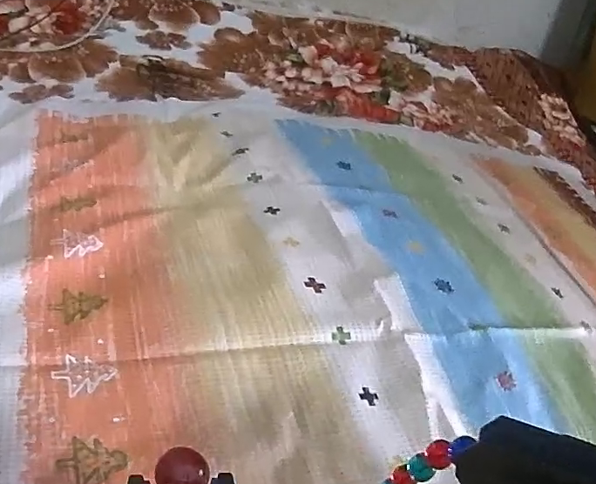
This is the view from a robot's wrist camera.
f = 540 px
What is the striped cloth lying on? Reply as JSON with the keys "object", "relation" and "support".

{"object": "striped cloth", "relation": "on", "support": "floral fabric"}

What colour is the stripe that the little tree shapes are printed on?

Orange

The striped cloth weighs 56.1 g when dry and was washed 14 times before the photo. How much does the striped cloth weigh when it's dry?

56.1 g

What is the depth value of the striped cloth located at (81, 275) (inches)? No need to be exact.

15 inches

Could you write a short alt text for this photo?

A cloth with colourful stripes and small printed motifs is spread over a floral fabric, with parts of a gripper and some beads at the bottom edge.

